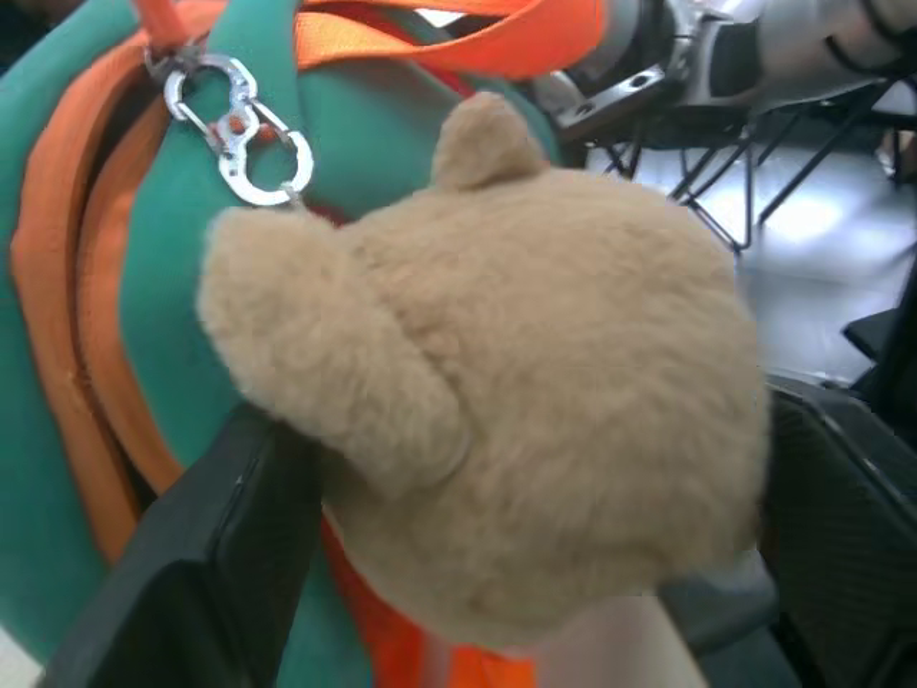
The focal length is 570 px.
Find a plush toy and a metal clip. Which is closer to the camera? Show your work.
Plush toy: pixel (546, 416), depth ≈ 6.8 cm
Metal clip: pixel (237, 122), depth ≈ 10.7 cm
Compare the depths: 6.8 < 10.7
Closer to the camera: plush toy
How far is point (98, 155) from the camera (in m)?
0.106
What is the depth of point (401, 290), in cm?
7.5
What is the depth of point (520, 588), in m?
0.073
